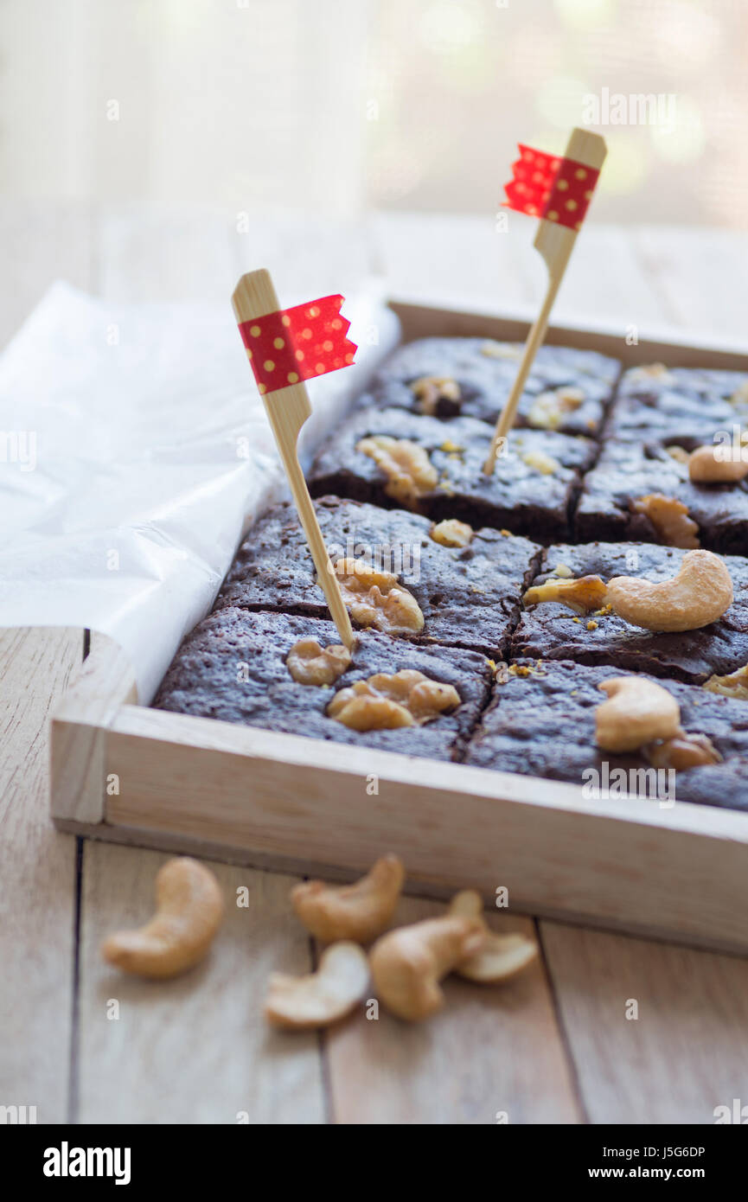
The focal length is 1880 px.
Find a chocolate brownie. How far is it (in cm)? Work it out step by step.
Pixel: (291, 707)
Endpoints: (173, 663), (483, 702)
Size in the image = √((483 - 173)² + (702 - 663)²) = 312 px
Real size ≈ 6.4 cm
Distance from the camera = focal length × real size / size in the image = 1880 × 6.4 / 312 = 38.6 cm
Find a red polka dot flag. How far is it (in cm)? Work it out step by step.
Pixel: (297, 342)
Endpoints: (249, 360), (348, 326)
Size in the image = √((348 - 249)² + (360 - 326)²) = 105 px
Real size ≈ 2.2 cm
Distance from the camera = focal length × real size / size in the image = 1880 × 2.2 / 105 = 39.4 cm
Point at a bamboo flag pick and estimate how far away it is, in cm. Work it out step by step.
Pixel: (289, 397)
Endpoints: (264, 271), (347, 646)
Size in the image = √((347 - 264)² + (646 - 271)²) = 384 px
Real size ≈ 7.8 cm
Distance from the camera = focal length × real size / size in the image = 1880 × 7.8 / 384 = 38.2 cm
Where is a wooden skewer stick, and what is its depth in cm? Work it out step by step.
Pixel: (285, 439)
Endpoints: (249, 273), (350, 648)
Size in the image = √((350 - 249)² + (648 - 273)²) = 388 px
Real size ≈ 7.9 cm
Distance from the camera = focal length × real size / size in the image = 1880 × 7.9 / 388 = 38.3 cm
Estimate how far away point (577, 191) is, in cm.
45.9
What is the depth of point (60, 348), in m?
0.519
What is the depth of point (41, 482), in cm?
45.3
